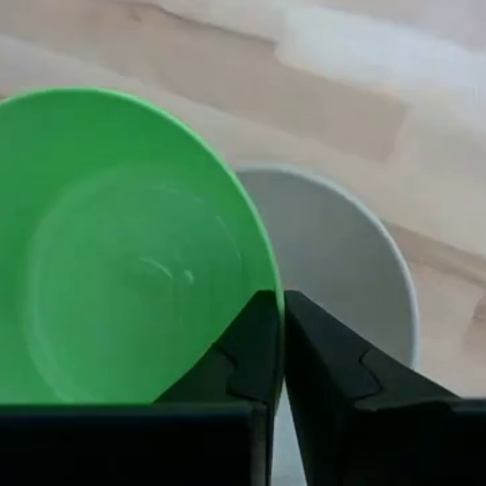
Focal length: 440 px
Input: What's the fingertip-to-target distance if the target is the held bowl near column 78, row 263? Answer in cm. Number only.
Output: 7.8
